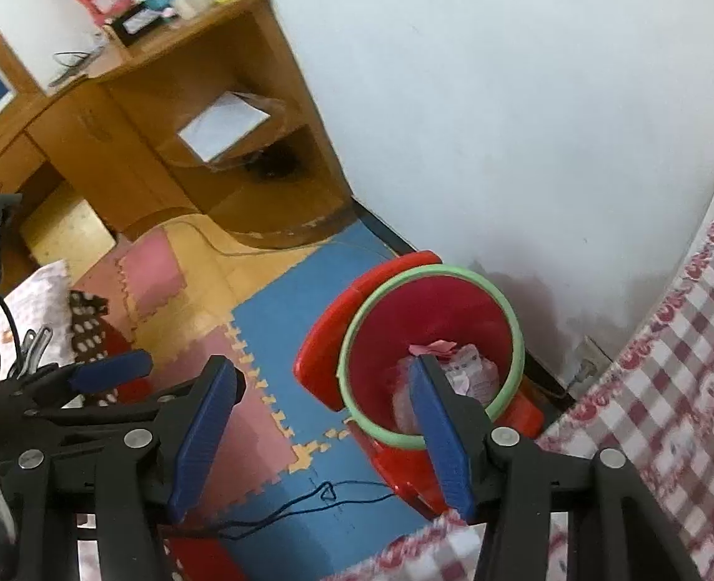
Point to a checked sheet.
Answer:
(699, 376)

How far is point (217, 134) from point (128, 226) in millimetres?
858

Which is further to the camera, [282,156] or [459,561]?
[282,156]

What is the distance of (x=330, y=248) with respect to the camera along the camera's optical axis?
1238mm

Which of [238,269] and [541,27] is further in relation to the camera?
[238,269]

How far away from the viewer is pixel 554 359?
0.69 metres

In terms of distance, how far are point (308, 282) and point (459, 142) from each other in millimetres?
760

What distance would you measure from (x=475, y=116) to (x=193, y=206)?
127.2cm

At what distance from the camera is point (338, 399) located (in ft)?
1.94

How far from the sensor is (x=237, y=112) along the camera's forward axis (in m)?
0.98

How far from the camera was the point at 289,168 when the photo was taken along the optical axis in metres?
1.32

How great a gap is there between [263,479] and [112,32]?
4.139ft

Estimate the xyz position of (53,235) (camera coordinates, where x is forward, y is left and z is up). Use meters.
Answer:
(1.497, 1.536, 0.254)

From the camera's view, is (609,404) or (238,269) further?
(238,269)

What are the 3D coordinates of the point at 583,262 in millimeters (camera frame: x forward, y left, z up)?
(449, -303, 31)

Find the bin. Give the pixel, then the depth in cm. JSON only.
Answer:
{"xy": [449, 301], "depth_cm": 57.4}

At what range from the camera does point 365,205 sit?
3.620 feet

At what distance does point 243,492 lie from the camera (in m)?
0.90

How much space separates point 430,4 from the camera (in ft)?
1.13
